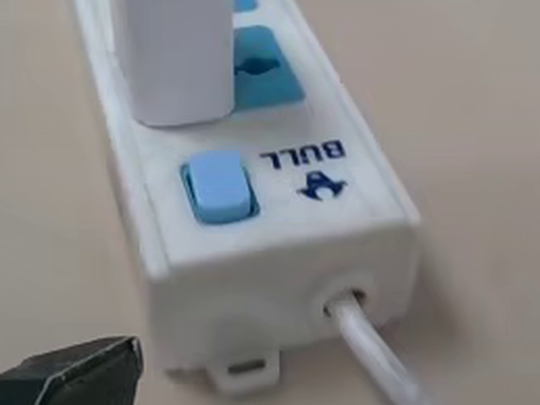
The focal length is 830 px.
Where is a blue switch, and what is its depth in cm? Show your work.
Location: (217, 184)
Endpoints: (190, 196), (248, 177)
Size in the image = √((248 − 190)² + (196 − 177)²) = 61 px
Real size ≈ 1.2 cm
Distance from the camera = focal length × real size ÷ size in the image = 830 × 1.2 ÷ 61 = 16.3 cm
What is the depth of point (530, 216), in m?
0.215
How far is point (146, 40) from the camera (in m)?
0.164
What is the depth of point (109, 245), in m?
0.205
